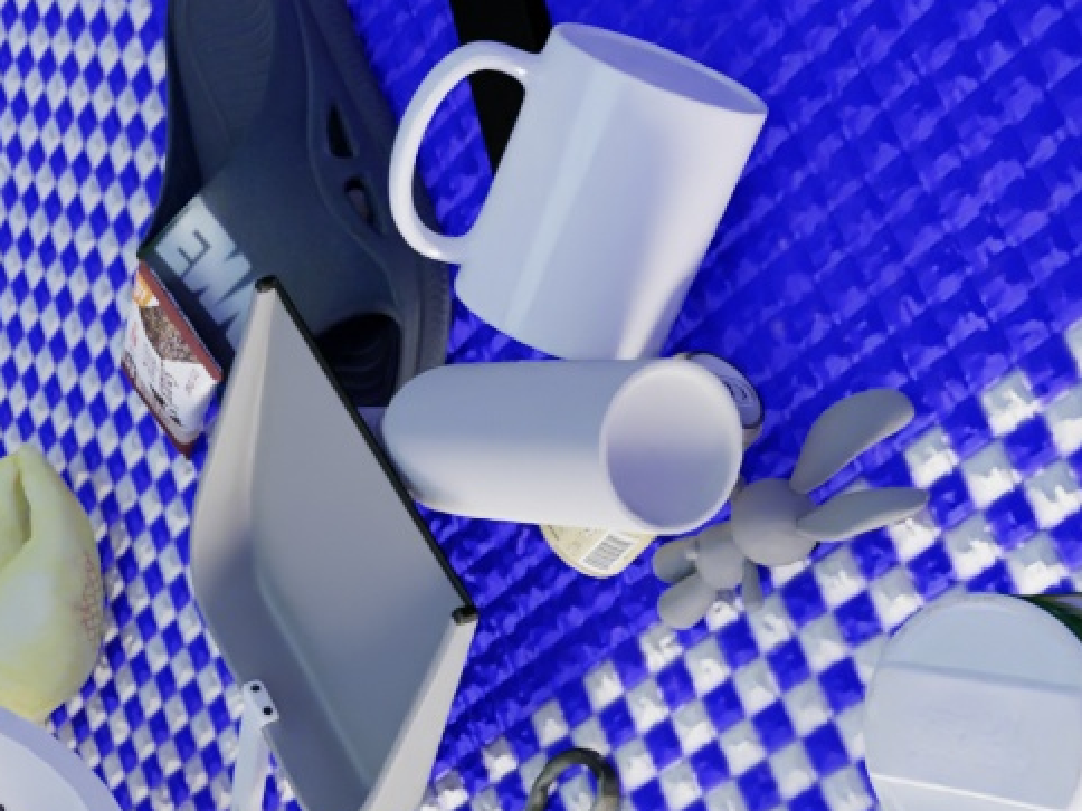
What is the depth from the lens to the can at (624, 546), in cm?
68.9
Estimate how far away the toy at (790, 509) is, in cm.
65.4
